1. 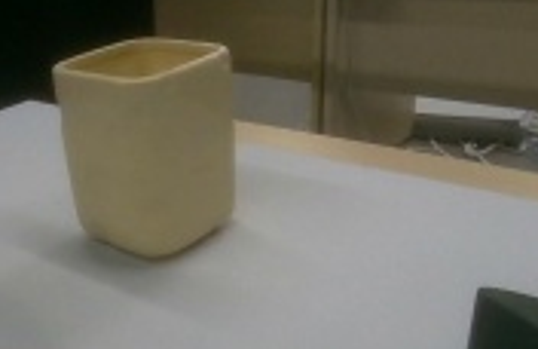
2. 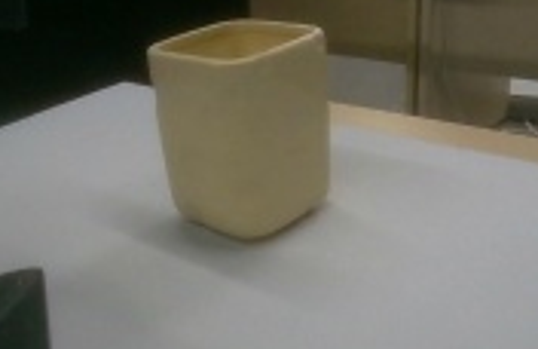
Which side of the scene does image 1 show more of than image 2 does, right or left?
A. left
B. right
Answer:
B.
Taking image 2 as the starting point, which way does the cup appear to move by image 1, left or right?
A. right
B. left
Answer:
B.
